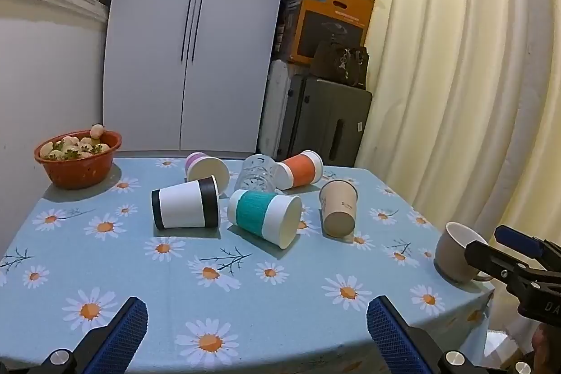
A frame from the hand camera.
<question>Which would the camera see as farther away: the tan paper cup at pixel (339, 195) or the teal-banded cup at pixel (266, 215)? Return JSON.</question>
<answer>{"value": "tan paper cup"}</answer>
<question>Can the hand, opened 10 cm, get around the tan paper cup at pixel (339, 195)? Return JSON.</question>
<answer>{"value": true}</answer>
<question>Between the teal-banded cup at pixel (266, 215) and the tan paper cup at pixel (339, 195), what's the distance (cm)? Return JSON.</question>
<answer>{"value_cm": 14.8}</answer>
